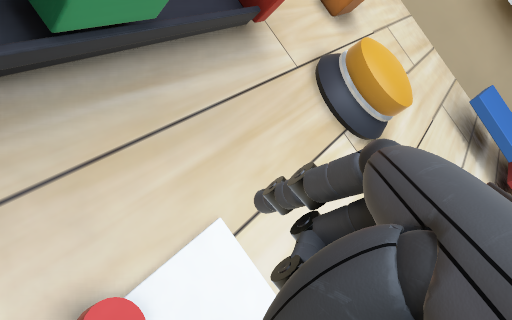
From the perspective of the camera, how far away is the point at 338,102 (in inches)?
20.18

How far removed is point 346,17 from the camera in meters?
0.722

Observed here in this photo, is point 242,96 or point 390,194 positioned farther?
point 242,96

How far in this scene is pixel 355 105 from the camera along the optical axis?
0.513 m

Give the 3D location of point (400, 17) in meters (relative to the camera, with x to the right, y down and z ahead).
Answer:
(0.341, -0.337, 0.972)

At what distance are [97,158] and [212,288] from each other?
117 millimetres

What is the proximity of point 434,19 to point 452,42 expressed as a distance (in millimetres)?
108

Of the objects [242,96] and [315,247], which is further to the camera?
[242,96]

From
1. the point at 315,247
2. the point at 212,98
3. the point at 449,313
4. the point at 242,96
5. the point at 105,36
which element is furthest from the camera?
the point at 242,96

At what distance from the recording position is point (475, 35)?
1.483 meters

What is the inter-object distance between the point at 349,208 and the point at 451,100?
2.975 feet

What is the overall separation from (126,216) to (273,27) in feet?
1.131

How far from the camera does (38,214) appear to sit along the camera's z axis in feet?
0.759

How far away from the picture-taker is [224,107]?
38.4 cm

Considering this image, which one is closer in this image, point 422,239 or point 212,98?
point 422,239

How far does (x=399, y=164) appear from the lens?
10.0 centimetres

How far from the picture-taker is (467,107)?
1.001 m

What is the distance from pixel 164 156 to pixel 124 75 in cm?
7.2

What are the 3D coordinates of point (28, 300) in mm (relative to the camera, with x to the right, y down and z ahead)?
(-116, 71, 209)

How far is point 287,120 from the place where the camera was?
445 millimetres

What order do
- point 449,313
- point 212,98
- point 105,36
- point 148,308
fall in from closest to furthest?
point 449,313 → point 148,308 → point 105,36 → point 212,98

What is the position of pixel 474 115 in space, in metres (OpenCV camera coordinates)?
(0.537, -0.109, 1.011)

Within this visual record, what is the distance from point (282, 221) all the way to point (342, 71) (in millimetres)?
240
